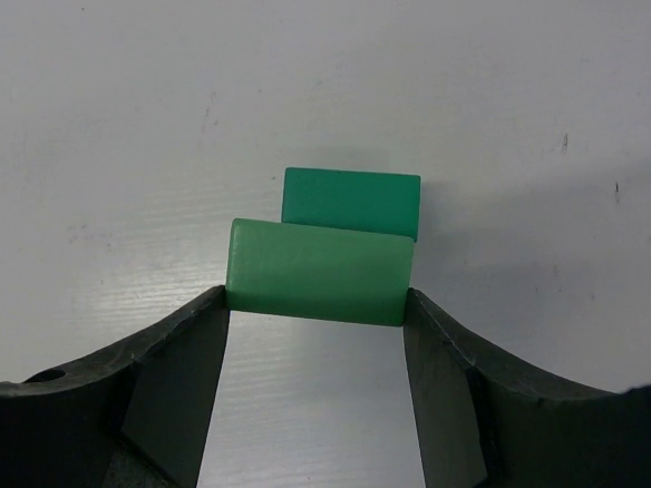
Could you estimate how far pixel 649,159 is from the camera (meters)? -> 0.221 meters
Report the depth value at pixel 522,260. Use meters. -> 0.225 meters
Of pixel 194,133 and the light green rectangular block at 319,273, which lies nearer to the camera? -> The light green rectangular block at 319,273
Which is at less depth: pixel 253,165 or pixel 187,448? -> Pixel 187,448
